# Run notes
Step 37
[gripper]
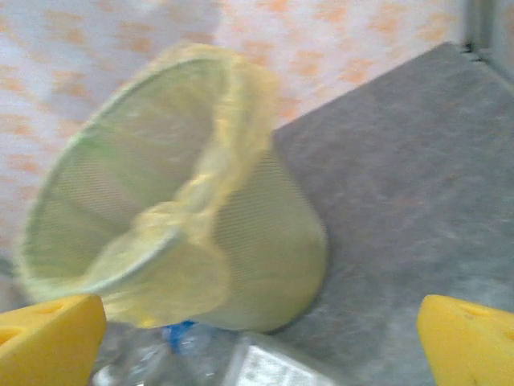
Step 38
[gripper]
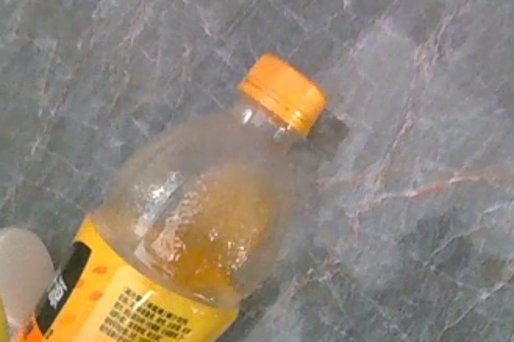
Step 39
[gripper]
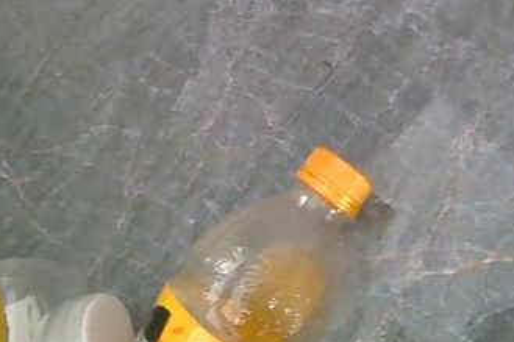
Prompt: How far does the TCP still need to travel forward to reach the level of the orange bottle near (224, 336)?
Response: about 9.1 cm

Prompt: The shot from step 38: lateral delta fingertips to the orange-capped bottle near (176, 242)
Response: left: 4.0 cm

